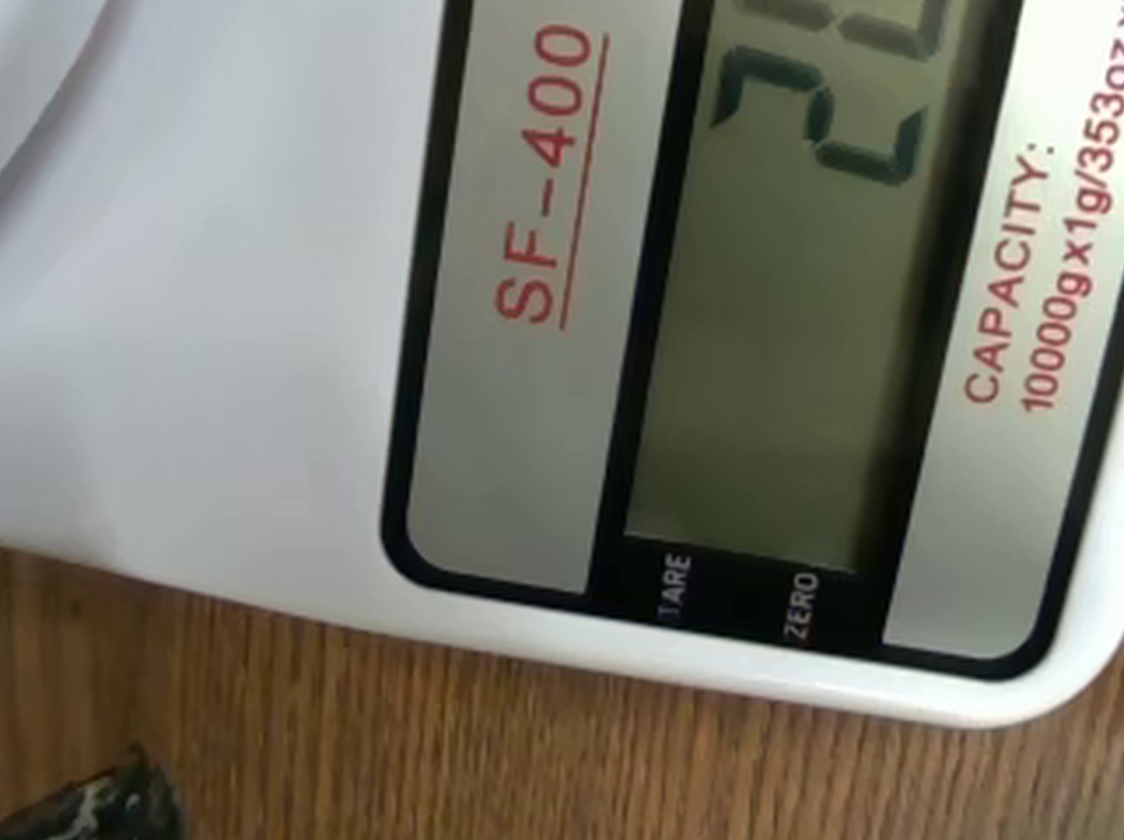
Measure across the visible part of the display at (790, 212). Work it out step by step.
Real size ≈ 2.0 cm
Edge pixels: (683, 192), (934, 239)
Size in pixels = √((934 - 683)² + (239 - 192)²) = 255 px
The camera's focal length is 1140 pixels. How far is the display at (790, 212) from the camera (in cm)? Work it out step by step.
Distance = focal length · real size / size in pixels = 1140 · 2.0 / 255 = 8.9 cm
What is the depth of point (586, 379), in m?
0.090
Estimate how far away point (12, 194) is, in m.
0.087
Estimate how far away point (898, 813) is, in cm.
11.6
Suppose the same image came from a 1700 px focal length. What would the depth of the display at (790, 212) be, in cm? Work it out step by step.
Distance = focal length · real size / size in pixels = 1700 · 2.0 / 255 = 13.3 cm
